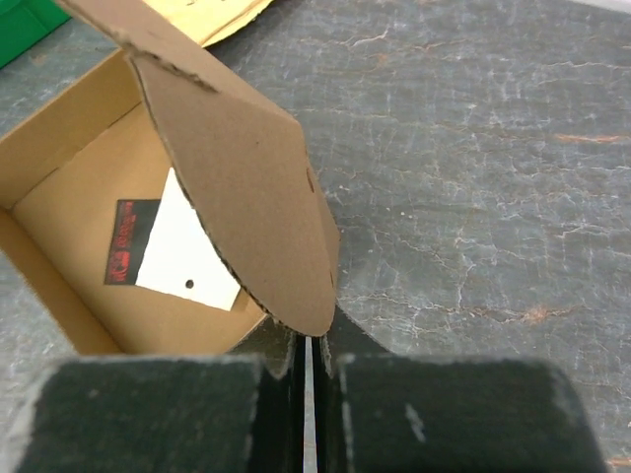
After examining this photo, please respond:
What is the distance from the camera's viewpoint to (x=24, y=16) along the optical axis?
0.410 m

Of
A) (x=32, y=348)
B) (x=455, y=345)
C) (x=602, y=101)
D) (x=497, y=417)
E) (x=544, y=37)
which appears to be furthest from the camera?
(x=544, y=37)

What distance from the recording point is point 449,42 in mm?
396

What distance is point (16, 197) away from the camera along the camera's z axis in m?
0.368

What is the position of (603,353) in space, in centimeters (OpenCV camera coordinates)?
(22.5, 9.0, 29.6)

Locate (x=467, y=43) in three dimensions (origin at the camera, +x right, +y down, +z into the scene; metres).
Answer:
(0.159, -0.199, 0.394)

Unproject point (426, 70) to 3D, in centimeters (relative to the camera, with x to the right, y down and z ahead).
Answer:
(11.4, -16.9, 38.8)

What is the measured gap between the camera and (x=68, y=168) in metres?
0.376

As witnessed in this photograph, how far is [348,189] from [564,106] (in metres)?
0.222

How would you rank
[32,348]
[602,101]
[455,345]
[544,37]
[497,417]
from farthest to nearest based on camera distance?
[544,37], [602,101], [32,348], [455,345], [497,417]

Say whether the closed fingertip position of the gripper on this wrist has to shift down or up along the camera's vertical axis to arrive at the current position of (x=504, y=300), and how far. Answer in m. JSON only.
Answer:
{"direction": "down", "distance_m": 0.033}

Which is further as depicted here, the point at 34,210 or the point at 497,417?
the point at 34,210

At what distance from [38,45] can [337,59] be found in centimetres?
34.8

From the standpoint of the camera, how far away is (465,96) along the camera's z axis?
375mm

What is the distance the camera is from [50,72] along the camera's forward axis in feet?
1.406

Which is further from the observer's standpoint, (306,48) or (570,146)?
(306,48)

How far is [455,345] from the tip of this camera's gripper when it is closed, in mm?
206

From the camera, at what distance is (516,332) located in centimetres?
30.5

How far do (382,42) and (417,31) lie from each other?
40 millimetres

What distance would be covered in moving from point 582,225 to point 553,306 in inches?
3.08

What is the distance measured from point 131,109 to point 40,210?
131 millimetres

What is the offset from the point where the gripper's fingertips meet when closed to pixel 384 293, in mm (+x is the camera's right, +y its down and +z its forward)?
(61, 29, 174)

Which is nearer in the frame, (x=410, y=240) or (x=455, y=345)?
(x=455, y=345)

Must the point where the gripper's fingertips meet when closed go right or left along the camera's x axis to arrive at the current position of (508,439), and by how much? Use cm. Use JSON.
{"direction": "right", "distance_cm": 1.7}

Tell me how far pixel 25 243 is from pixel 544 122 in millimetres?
490

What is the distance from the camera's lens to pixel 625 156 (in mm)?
343

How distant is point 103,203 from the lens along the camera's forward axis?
0.365 m
